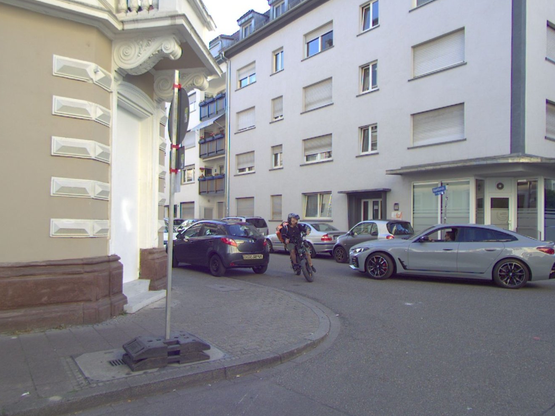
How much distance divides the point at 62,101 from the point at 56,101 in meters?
0.08

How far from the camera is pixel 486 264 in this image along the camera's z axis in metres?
10.3

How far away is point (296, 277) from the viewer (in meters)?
10.6

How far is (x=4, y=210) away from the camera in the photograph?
197 inches

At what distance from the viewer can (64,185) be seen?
5.41 metres

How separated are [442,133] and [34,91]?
14964mm

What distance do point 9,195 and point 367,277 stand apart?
27.0ft

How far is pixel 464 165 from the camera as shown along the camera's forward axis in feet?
52.0

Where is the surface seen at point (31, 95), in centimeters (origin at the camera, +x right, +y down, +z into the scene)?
(-327, -144, 523)

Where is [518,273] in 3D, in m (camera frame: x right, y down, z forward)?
(5.53, 1.47, 10.23)

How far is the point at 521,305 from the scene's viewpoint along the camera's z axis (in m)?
7.72

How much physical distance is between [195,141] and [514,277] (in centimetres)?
2543

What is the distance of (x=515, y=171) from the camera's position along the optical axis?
15771 millimetres

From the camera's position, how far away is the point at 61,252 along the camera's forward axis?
5.42 meters

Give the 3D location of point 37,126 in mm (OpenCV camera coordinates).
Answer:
(-3223, -1056, 5274)

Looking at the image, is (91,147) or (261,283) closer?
(91,147)

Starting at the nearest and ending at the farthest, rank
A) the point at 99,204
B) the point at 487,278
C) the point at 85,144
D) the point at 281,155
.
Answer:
the point at 85,144
the point at 99,204
the point at 487,278
the point at 281,155

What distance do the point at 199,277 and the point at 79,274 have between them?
4.53 meters

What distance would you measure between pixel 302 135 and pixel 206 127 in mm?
12210

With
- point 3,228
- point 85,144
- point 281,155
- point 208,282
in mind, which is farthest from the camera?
point 281,155

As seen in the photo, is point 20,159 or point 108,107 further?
point 108,107

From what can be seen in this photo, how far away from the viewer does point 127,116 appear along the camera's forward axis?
734cm

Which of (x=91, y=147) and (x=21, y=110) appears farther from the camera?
(x=91, y=147)
